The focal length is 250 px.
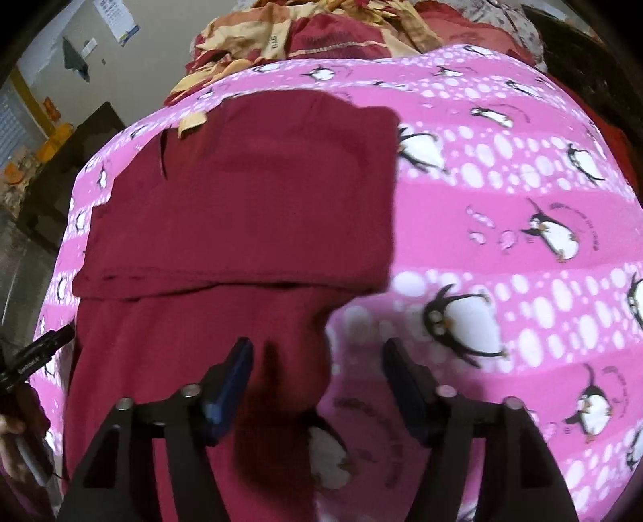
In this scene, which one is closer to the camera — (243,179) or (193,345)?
(193,345)

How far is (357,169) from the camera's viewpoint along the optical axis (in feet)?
0.528

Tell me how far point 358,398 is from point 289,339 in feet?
0.158

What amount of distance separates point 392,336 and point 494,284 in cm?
7.9

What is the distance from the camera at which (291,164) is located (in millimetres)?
168

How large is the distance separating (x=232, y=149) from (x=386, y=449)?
244 millimetres

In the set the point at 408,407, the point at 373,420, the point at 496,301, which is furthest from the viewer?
the point at 496,301

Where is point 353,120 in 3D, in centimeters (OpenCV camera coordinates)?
(2.9, -12.6, 17.0)

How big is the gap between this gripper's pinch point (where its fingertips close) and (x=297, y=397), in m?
0.032

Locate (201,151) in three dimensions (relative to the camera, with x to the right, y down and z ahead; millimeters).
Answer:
(-118, -126, 207)

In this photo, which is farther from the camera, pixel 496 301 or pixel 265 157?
pixel 265 157

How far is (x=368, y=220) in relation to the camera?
0.144 meters

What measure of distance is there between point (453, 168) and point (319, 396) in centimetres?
19.0

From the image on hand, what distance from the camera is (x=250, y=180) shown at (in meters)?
0.169

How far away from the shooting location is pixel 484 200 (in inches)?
6.00

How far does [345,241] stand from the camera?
5.23 inches

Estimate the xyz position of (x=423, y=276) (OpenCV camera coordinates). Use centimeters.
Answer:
(6.3, 0.0, 13.7)

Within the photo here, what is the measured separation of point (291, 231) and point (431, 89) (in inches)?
9.98

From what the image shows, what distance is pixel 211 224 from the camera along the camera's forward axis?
163mm

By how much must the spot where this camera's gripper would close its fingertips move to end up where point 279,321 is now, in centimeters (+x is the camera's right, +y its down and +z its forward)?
(-2.3, -1.0, 0.9)

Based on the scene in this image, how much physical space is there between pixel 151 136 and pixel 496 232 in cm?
41.9

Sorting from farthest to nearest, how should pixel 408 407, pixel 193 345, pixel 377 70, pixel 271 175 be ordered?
pixel 377 70, pixel 271 175, pixel 193 345, pixel 408 407

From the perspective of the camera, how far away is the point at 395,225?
15.4 centimetres

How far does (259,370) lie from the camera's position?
0.127 m

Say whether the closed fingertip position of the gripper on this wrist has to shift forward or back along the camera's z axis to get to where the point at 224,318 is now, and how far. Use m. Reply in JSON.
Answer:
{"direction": "forward", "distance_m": 0.022}

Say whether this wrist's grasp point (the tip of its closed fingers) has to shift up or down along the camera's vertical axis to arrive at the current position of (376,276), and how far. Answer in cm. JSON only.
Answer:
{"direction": "up", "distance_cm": 3.6}
